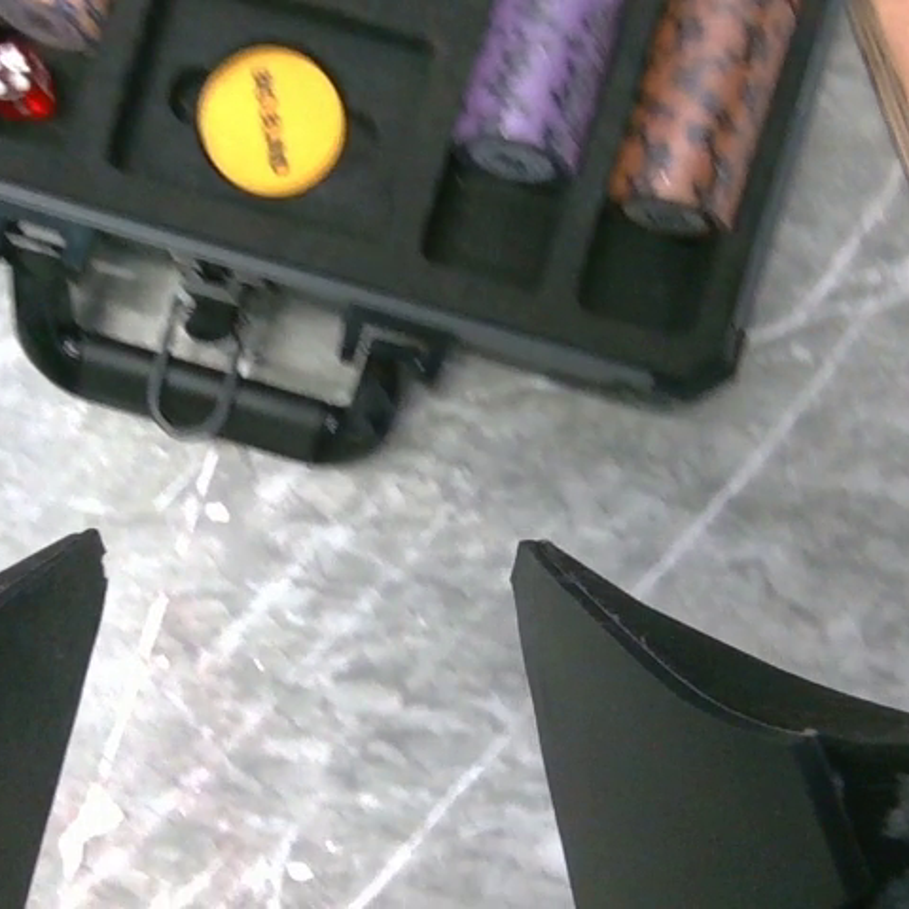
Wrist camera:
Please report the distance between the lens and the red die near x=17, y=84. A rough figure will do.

Roughly 26 centimetres.

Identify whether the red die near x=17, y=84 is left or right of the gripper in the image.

Left, that's it.

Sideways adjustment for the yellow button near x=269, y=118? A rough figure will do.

It comes to 2 centimetres left.

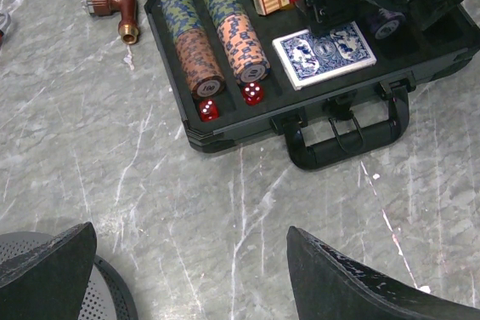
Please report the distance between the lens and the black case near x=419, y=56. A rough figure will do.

Roughly 38 centimetres.

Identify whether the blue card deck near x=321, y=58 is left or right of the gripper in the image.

Right, that's it.

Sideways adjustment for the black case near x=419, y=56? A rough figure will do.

It comes to 23 centimetres right.

